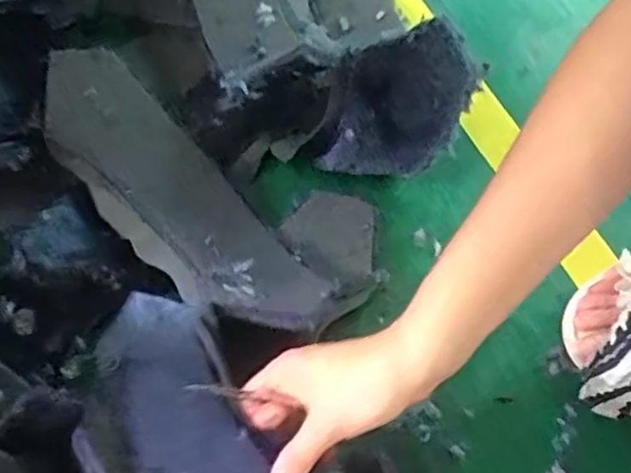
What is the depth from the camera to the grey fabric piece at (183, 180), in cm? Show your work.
Edge pixels: (51, 54), (309, 332)
Actual size across the view ≈ 29.4 cm
Size in the image = sqrt((309 - 51)^2 + (332 - 54)^2) = 379 px
Focal length ≈ 640 px
Distance = focal length * actual size / size in the image = 640 * 29.4 / 379 = 49.6 cm
